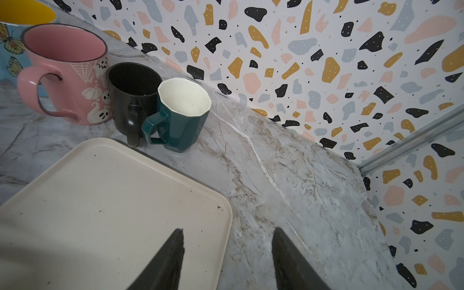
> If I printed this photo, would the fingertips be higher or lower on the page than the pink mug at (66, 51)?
Lower.
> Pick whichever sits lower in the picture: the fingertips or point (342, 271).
Point (342, 271).
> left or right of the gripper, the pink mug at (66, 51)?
Left.
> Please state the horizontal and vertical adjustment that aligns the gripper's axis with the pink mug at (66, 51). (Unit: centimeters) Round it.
Left: 25cm and up: 9cm.
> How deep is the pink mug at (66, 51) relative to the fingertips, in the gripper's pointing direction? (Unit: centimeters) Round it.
Roughly 23cm.
